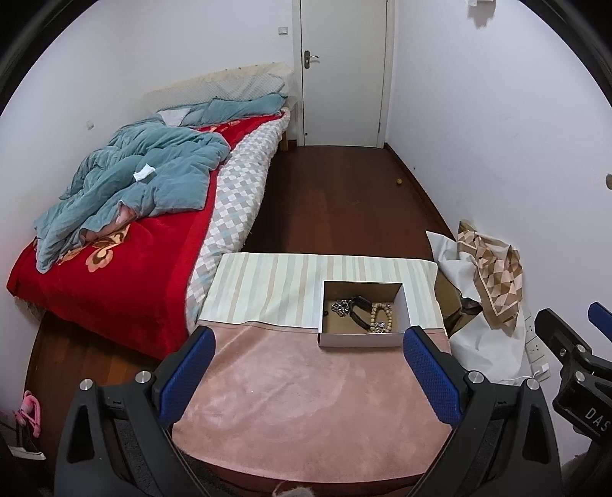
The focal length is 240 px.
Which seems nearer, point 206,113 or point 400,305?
point 400,305

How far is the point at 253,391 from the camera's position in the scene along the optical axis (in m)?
0.393

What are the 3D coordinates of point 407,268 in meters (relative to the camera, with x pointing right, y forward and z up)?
(0.268, 0.596, -0.025)

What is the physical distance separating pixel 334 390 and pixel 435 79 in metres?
1.765

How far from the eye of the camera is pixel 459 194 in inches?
43.43

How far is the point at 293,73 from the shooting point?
1.657 m

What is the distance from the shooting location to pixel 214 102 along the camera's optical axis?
1676 mm

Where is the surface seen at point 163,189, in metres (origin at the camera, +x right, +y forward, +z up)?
(-0.501, 0.677, 0.244)

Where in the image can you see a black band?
[359, 311]

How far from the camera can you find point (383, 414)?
357 mm

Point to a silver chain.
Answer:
[340, 307]

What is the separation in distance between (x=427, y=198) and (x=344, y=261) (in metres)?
1.270

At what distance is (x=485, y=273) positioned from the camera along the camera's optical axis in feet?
2.642

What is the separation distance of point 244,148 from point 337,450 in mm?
1262

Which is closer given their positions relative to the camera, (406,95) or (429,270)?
(429,270)

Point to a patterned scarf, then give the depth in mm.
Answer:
[493,275], 740 mm

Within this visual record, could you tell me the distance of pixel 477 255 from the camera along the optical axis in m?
0.872

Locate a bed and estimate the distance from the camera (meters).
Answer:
[114,237], 0.643 meters

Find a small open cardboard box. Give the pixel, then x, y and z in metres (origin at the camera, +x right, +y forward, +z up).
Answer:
(359, 338), at (0.097, 0.417, -0.147)

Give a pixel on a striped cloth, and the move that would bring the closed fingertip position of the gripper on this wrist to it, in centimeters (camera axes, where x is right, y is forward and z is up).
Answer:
(267, 283), offset (-9.9, 44.0, -2.3)

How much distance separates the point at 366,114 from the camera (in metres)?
2.008

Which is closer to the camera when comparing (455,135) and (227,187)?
(227,187)

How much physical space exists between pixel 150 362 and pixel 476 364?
4.454ft
